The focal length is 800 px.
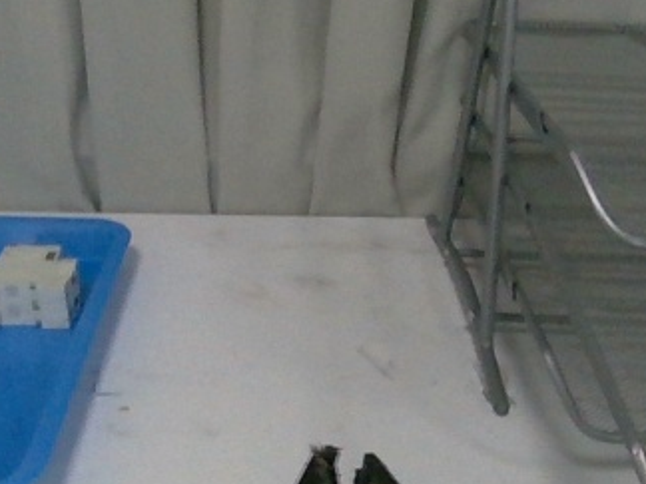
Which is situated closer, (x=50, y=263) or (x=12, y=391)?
(x=12, y=391)

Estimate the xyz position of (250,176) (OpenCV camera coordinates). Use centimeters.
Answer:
(-6.8, -6.0, 73.9)

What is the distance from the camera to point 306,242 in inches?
28.78

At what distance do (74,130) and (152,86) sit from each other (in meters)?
0.089

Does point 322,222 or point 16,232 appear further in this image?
point 322,222

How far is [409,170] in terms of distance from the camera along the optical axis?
74.4 cm

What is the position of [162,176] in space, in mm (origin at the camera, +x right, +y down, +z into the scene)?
(-149, -61, 732)

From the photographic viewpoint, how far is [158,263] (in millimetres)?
677

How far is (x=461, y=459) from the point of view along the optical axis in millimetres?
485

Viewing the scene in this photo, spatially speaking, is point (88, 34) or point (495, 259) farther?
point (88, 34)

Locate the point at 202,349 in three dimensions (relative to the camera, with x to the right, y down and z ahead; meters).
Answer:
(-0.088, 0.078, 0.569)

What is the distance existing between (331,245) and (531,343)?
0.205 metres

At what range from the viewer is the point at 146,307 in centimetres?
61.4

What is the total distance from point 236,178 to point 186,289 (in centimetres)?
14.0

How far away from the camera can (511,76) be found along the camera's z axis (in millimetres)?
522

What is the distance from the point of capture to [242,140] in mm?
715

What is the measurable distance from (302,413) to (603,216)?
0.229 m

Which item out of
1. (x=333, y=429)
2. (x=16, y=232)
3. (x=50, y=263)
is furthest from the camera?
(x=16, y=232)

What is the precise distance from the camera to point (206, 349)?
1.867 ft

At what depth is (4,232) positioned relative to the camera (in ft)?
2.198

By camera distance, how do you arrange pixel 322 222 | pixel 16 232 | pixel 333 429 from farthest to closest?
pixel 322 222, pixel 16 232, pixel 333 429

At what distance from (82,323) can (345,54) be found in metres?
0.307

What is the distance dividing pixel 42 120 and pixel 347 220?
0.296m
